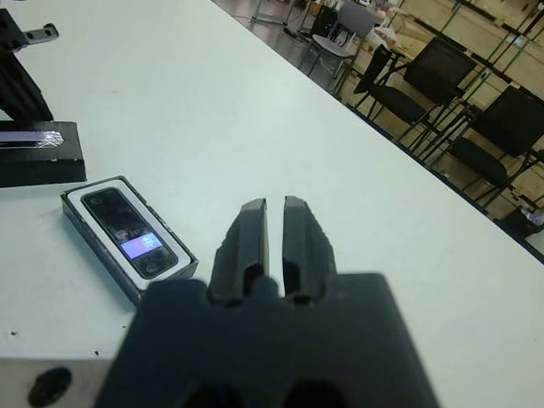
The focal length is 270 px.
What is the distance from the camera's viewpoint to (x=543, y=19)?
182.1 cm

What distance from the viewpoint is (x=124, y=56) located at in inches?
16.53

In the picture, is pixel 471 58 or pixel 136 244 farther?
pixel 471 58

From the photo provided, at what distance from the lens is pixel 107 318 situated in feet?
0.583

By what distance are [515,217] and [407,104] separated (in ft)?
3.902

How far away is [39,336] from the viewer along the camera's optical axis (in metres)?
0.157

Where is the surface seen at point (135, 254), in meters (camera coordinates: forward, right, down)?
(0.195, -0.098, 0.036)

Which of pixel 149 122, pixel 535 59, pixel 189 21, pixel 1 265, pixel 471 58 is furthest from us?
pixel 471 58

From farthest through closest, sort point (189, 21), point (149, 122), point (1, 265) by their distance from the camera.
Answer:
point (189, 21) → point (149, 122) → point (1, 265)

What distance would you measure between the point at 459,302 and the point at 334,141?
0.322 m

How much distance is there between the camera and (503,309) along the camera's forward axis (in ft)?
1.180

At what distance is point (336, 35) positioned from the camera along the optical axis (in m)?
3.225

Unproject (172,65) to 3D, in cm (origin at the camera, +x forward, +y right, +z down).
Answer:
(46.0, -16.4, -22.8)

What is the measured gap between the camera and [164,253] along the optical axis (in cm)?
20.4

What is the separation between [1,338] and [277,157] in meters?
0.327

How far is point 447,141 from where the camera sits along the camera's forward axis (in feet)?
7.308

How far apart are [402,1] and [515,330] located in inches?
120.07

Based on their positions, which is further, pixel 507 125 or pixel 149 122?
pixel 507 125

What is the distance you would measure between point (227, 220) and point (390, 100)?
2185 millimetres

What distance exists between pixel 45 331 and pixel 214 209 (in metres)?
0.160

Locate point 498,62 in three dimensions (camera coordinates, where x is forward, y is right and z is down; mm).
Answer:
(2020, 1689, -1053)

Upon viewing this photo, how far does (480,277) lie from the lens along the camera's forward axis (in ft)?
1.278

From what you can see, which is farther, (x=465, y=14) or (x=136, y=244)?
(x=465, y=14)
